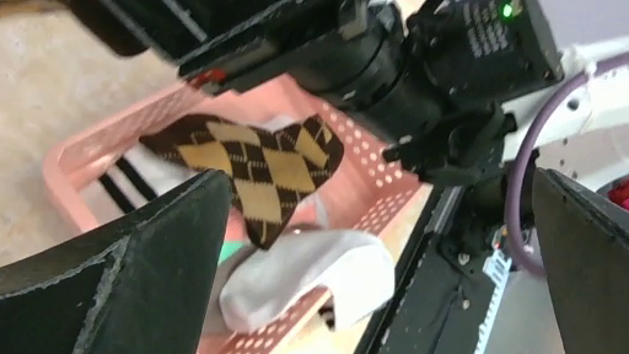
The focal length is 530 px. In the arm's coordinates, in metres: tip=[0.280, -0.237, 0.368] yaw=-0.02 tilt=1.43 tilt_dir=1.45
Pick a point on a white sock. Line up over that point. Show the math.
White sock: pixel (335, 258)
Going straight down, the gripper lands at: (108, 325)
Gap right in the picture ~ 0.149 m
Gap up in the picture ~ 0.057 m
Picture right, in the arm's axes = (cos(yaw), sin(yaw)) = (cos(-0.02), sin(-0.02)) = (1.000, -0.020)
Picture up, in the arm's axes = (-sin(yaw), cos(yaw)) = (0.020, 1.000)
Move = gap right * picture right + gap up * picture up = 0.149 * (1.000, -0.020) + 0.057 * (0.020, 1.000) = (0.150, 0.054) m
Target = tip + move = (0.280, -0.237) + (0.150, 0.054) = (0.430, -0.183) m
Distance to move = sqrt(0.150**2 + 0.054**2) = 0.159 m
Lined up before the move (within 0.02 m)? 0.159 >= 0.02, so no
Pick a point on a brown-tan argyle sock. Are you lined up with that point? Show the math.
Brown-tan argyle sock: pixel (280, 162)
Going straight down, the gripper lands at: (108, 325)
Gap right in the picture ~ 0.091 m
Gap up in the picture ~ 0.130 m
Picture right, in the arm's axes = (cos(yaw), sin(yaw)) = (cos(-0.02), sin(-0.02)) = (1.000, -0.020)
Picture up, in the arm's axes = (-sin(yaw), cos(yaw)) = (0.020, 1.000)
Move = gap right * picture right + gap up * picture up = 0.091 * (1.000, -0.020) + 0.130 * (0.020, 1.000) = (0.094, 0.128) m
Target = tip + move = (0.280, -0.237) + (0.094, 0.128) = (0.374, -0.109) m
Distance to move = sqrt(0.094**2 + 0.128**2) = 0.159 m
Lined up (within 0.02 m)? 0.159 >= 0.02, so no
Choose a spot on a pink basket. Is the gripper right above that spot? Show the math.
Pink basket: pixel (367, 193)
Going straight down, the gripper lands at: (108, 325)
Gap right in the picture ~ 0.233 m
Gap up in the picture ~ 0.158 m
Picture right, in the arm's axes = (cos(yaw), sin(yaw)) = (cos(-0.02), sin(-0.02)) = (1.000, -0.020)
Picture up, in the arm's axes = (-sin(yaw), cos(yaw)) = (0.020, 1.000)
Move = gap right * picture right + gap up * picture up = 0.233 * (1.000, -0.020) + 0.158 * (0.020, 1.000) = (0.236, 0.153) m
Target = tip + move = (0.280, -0.237) + (0.236, 0.153) = (0.516, -0.084) m
Distance to move = sqrt(0.236**2 + 0.153**2) = 0.281 m
Lined up (within 0.02 m)? 0.281 >= 0.02, so no
